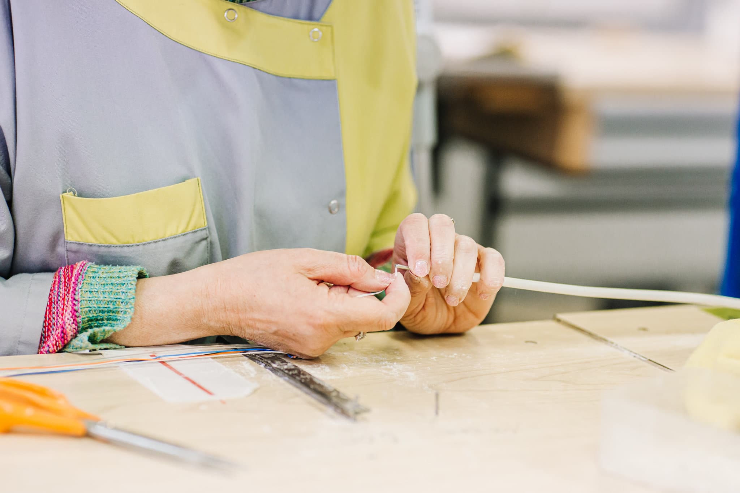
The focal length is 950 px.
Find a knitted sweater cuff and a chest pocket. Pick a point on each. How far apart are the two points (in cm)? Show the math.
Knitted sweater cuff: at (89, 306), depth ≈ 62.5 cm
Chest pocket: at (139, 228), depth ≈ 68.7 cm
Gap across the image ≈ 5.5 cm
Depth gap = 68.7 - 62.5 = 6.2 cm
Distance = √(gap across the image² + depth gap²) = √(5.5² + 6.2²) = 8.3 cm
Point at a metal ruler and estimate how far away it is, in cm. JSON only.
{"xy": [309, 384], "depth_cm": 58.6}
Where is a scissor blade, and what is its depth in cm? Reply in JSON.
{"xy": [154, 445], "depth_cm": 50.0}
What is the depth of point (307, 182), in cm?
76.2
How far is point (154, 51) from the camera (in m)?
0.690
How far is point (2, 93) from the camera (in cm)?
64.5
